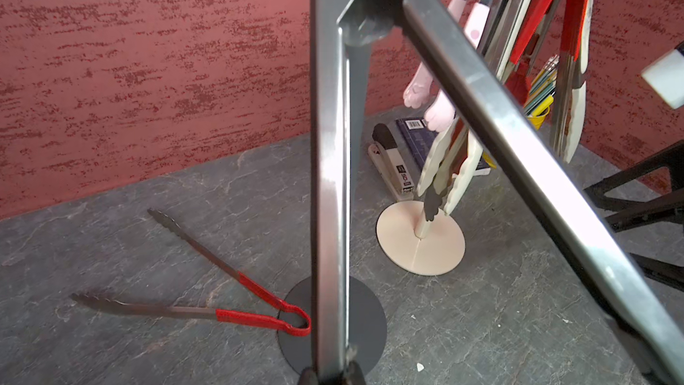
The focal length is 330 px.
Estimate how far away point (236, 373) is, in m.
0.382
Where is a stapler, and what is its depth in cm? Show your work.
Position in the image: (392, 158)
Edges: (373, 131), (406, 200)
Size in the image = sqrt((406 - 373)^2 + (200 - 131)^2) = 76 px
Real size: about 14.0 cm
Depth = focal length * real size / size in the image = 330 * 14.0 / 76 = 60.8 cm
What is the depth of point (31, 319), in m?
0.414
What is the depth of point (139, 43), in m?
0.477
